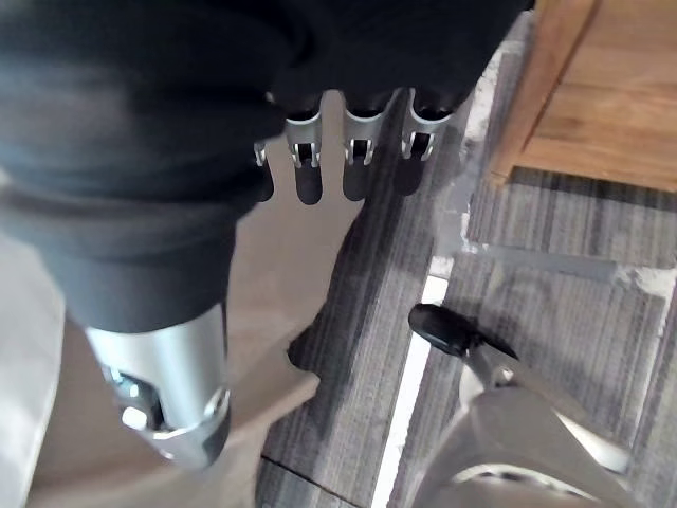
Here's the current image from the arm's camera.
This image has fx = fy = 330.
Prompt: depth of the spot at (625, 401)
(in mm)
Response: The camera is separated from the spot at (625, 401) by 546 mm.

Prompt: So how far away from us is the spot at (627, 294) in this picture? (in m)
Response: The camera is separated from the spot at (627, 294) by 0.551 m.

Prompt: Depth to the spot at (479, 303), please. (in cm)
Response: In camera coordinates, the spot at (479, 303) has a depth of 61.4 cm.

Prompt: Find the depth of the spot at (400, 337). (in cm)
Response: The distance from the camera to the spot at (400, 337) is 66.9 cm.

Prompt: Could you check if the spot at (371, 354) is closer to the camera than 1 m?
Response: yes

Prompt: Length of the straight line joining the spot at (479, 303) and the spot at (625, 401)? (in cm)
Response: The 3D distance between the spot at (479, 303) and the spot at (625, 401) comes to 27.0 cm.

